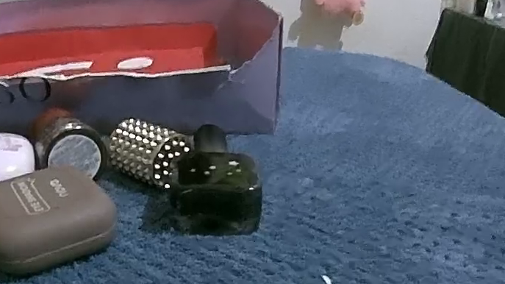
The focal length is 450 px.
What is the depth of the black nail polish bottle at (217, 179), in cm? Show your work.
True size ≈ 3.0 cm
Edges: (176, 179), (259, 179)
Size in pixels = 259 - 176 = 83 px
Depth = focal length · true size / size in pixels = 450 · 3.0 / 83 = 16.3 cm
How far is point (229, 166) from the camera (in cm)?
17.1
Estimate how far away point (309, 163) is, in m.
0.222
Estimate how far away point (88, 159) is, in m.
0.196
